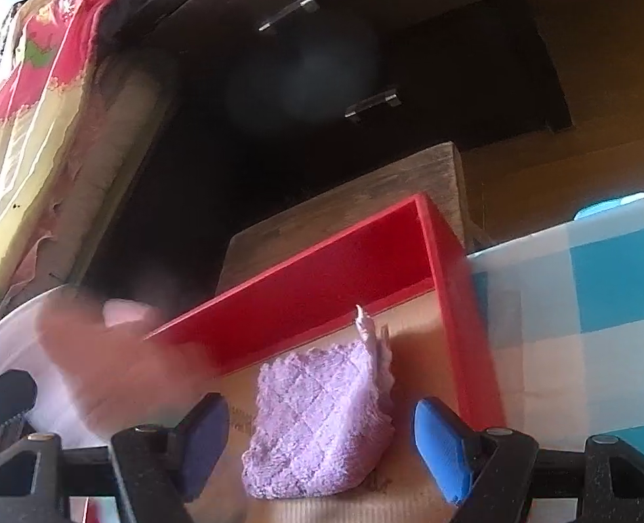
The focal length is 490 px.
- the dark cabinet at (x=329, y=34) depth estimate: 0.591 m
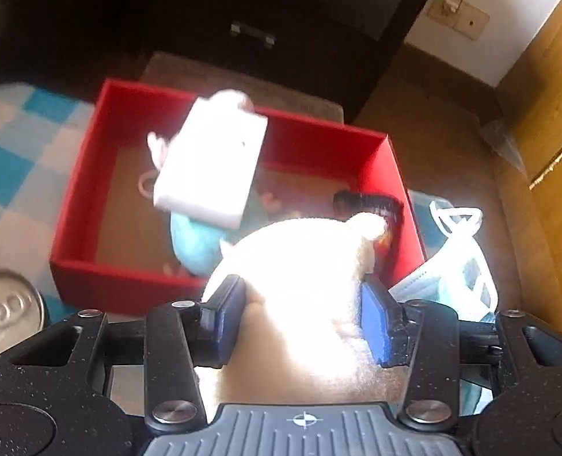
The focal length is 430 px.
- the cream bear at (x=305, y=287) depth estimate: 0.136 m
